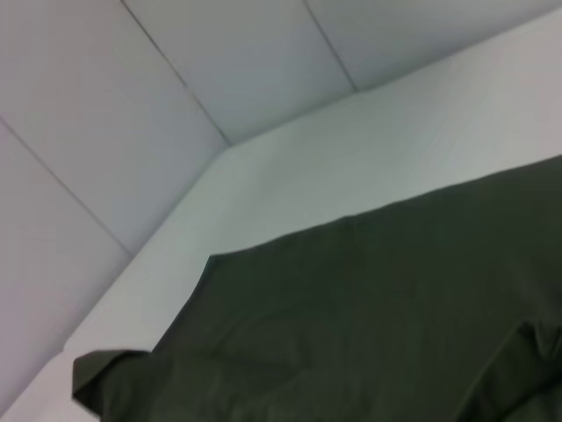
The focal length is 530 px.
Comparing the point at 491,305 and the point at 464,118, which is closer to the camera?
the point at 491,305

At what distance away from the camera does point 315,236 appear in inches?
26.31

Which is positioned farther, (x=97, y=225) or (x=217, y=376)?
(x=97, y=225)

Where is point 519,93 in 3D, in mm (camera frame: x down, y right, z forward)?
(-143, 281, 646)

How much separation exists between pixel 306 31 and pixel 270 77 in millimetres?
143

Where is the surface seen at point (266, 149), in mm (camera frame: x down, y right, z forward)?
(-127, -39, 1080)

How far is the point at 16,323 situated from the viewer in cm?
88.8

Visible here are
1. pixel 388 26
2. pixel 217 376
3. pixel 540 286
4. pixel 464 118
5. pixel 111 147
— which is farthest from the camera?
pixel 111 147

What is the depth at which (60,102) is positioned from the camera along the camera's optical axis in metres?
0.992

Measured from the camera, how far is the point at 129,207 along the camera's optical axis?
42.28 inches

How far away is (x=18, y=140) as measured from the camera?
0.928 meters

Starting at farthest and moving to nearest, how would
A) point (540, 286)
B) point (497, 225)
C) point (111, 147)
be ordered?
point (111, 147)
point (497, 225)
point (540, 286)

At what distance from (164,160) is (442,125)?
0.648 meters

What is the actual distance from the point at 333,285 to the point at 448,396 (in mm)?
205

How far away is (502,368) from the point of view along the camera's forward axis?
318 millimetres

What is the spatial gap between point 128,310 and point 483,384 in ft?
2.147

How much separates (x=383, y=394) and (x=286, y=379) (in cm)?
11.0

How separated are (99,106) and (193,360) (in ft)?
2.081

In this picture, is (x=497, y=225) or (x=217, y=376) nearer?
(x=497, y=225)

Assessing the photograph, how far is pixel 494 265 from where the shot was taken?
443 millimetres

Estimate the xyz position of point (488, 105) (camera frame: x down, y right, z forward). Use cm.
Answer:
(-13.4, 25.3, 66.9)

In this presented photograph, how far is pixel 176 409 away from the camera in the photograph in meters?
0.557

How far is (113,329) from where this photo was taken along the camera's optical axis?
2.738 ft
